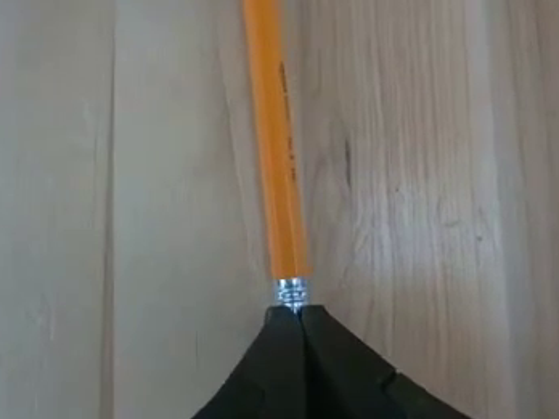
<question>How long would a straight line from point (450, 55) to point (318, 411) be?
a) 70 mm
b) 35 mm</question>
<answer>a</answer>
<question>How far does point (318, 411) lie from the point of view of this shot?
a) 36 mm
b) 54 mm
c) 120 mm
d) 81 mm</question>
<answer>d</answer>
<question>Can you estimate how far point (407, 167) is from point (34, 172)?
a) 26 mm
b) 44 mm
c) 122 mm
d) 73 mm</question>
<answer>d</answer>
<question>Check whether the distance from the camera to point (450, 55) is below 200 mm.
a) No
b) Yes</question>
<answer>b</answer>
